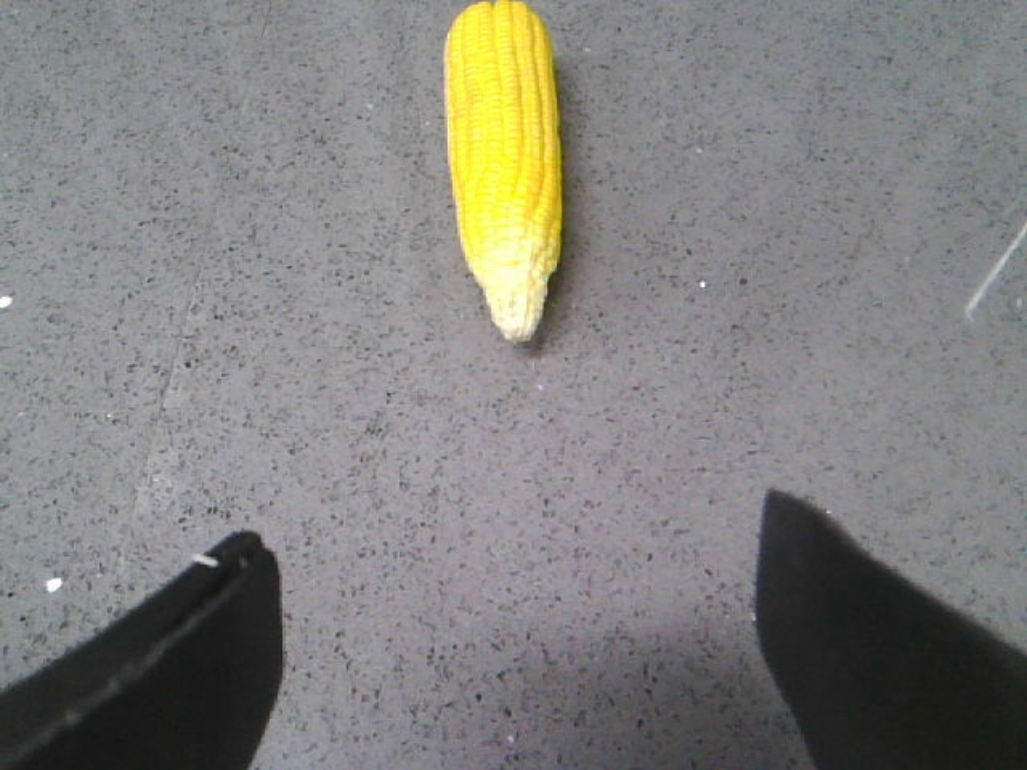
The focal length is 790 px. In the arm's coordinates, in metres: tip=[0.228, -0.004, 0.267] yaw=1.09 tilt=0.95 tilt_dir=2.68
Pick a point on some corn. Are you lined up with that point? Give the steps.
Corn: pixel (501, 81)
Going straight down, the gripper lands at: (544, 751)
Gap right in the image: about -0.008 m
Gap up in the image: about 0.255 m
Image right, in the arm's axes = (cos(yaw), sin(yaw)) = (cos(1.09), sin(1.09)) = (0.462, 0.887)
Image up, in the arm's axes = (-sin(yaw), cos(yaw)) = (-0.887, 0.462)
Move = gap right * image right + gap up * image up = -0.008 * (0.462, 0.887) + 0.255 * (-0.887, 0.462) = (-0.230, 0.111) m
Target = tip + move = (0.228, -0.004) + (-0.230, 0.111) = (-0.002, 0.107) m
Distance to move = sqrt((-0.230)^2 + 0.111^2) = 0.255 m
Lined up (within 0.02 m)? 0.255 >= 0.02, so no
